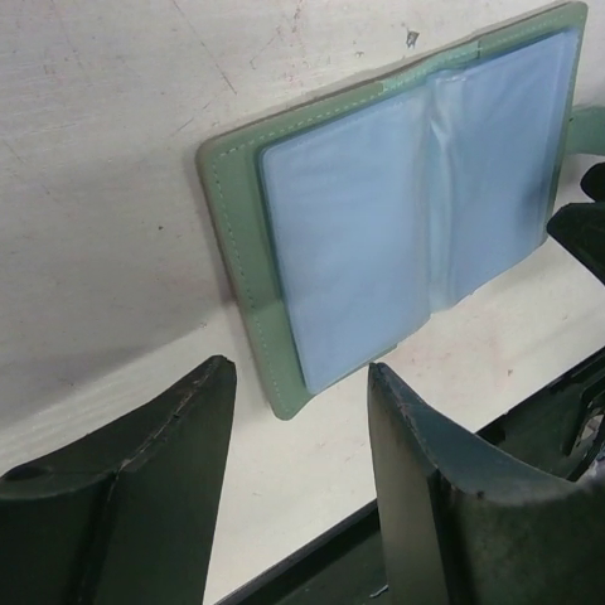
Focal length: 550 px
The wallet seen at column 381, row 189 is located 7 cm from the end effector's fingertips.
